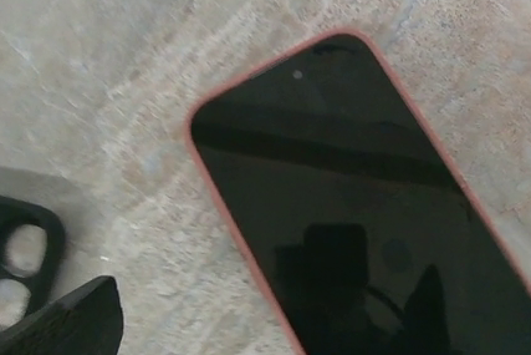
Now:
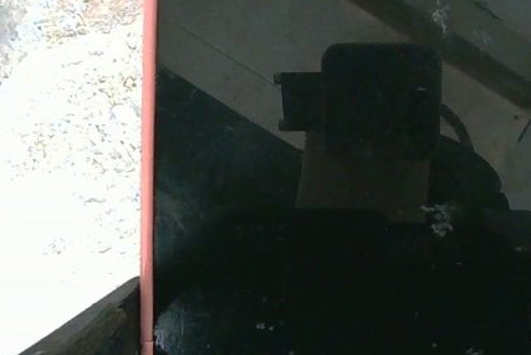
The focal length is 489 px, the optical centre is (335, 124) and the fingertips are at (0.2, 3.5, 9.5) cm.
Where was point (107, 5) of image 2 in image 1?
[151, 180]
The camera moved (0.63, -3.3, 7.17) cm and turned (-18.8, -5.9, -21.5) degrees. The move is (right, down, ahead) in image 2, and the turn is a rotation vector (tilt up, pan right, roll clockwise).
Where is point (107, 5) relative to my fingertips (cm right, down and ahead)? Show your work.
In image 1: (151, 180)
Lens distortion: small
Without the rotation = (151, 180) rotated by (18.8, 5.9, 21.5) degrees = (223, -41)
Disparity in x = 223 - 107 = 116 px
Pixels from centre = 223 - 335 = -112 px
Depth = (focal length * move right - pixels from centre * move ahead) / disparity = (489 * 0.63 - (-112) * 7.17) / 116 = (308.07 - (-803.04)) / 116 = 1111.11 / 116 = 9.6 cm
Right of the camera = (x - centre x) * depth / focal length = (107 - 335) * 9.6 / 489 = -4.5 cm
Down from the camera = (y - centre y) * depth / focal length = (5 - 124) * 9.6 / 489 = -2.3 cm
From the fingertips = (right, down, depth) - fingertips = (-4.5, -2.3, 9.6) - (0.2, 3.5, 9.5) = (-4.7, -5.8, 0.1) cm
Would the fingertips close on that exact spot? no
